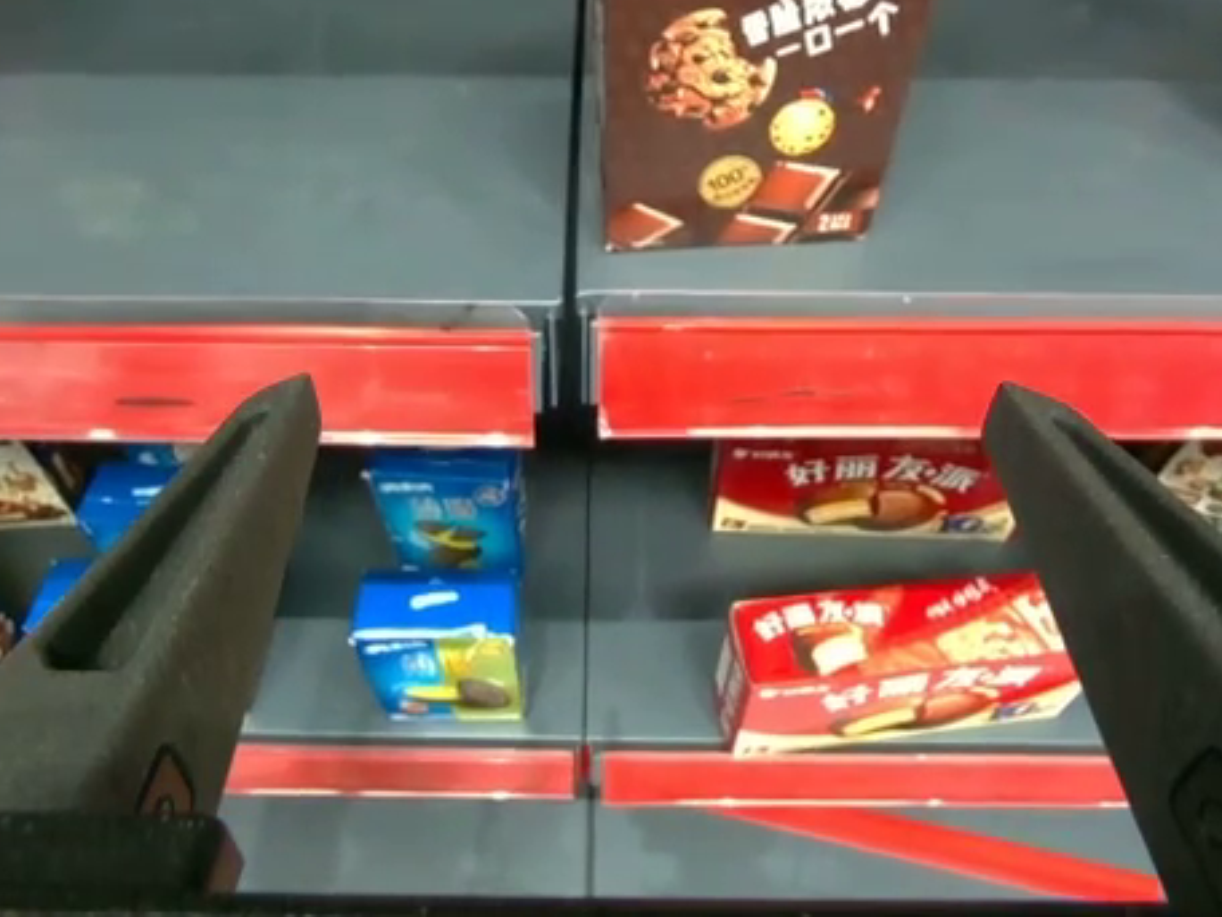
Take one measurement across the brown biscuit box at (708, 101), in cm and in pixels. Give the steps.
Actual span ≈ 9.5 cm
Edges: (604, 101), (901, 101)
Span in pixels = 901 - 604 = 297 px
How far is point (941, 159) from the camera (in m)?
0.346
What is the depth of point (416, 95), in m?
0.369
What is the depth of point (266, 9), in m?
0.415
